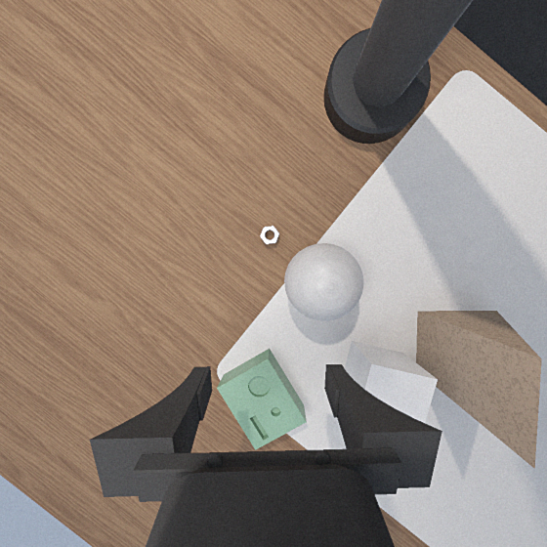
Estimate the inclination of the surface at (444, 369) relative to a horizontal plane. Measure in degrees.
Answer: 90
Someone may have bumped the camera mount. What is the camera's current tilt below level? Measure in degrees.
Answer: 86
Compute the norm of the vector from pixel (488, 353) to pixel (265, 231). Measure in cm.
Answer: 19.2
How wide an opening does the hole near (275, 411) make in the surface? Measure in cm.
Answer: 0.9
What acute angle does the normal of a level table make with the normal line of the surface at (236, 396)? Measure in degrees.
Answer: 0
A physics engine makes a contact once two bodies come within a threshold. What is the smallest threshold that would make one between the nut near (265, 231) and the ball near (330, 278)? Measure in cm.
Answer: 2.8
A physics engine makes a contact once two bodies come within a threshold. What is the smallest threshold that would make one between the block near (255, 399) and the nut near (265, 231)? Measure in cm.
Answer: 10.7
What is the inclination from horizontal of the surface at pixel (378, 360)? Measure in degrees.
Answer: 90
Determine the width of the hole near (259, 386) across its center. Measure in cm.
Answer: 2.0
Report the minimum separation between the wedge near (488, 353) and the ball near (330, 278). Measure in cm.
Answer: 7.3
